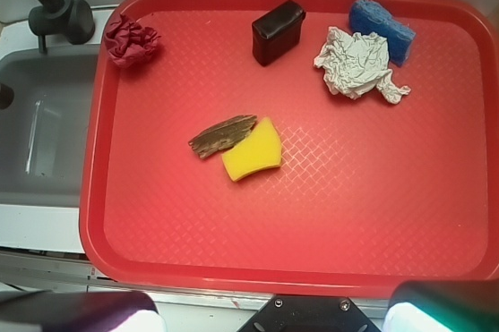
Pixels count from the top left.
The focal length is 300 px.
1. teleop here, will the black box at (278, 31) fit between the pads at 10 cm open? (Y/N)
Y
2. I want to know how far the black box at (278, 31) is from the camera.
26 cm
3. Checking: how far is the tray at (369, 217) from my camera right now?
28 cm
